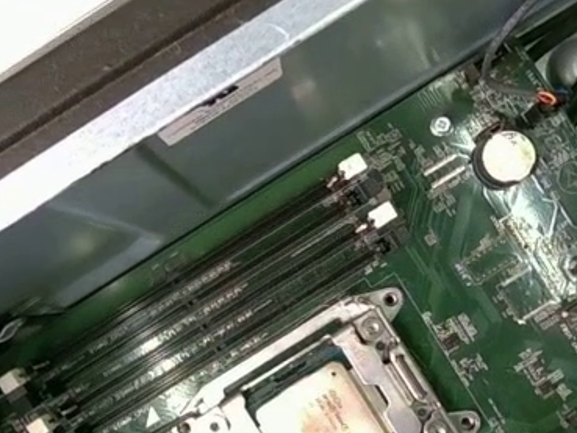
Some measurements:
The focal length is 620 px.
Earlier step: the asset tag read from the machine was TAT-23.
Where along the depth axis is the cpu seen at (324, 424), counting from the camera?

Around 22.4 centimeters

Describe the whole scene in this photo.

The photo looks down into an open computer with a green circuit board inside a grey metal case. Long dark memory slots run diagonally across the board beside a processor held in a metal frame. Small components and a few wires can be seen toward the right.

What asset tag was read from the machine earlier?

The asset tag was TAT-23.

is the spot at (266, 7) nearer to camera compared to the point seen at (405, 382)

Yes

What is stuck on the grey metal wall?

A pale label with small print is stuck on it.

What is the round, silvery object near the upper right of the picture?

It is a coin-cell battery.

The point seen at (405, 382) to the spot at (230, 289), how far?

Around 7.5 centimeters

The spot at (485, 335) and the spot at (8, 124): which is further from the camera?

The spot at (485, 335)

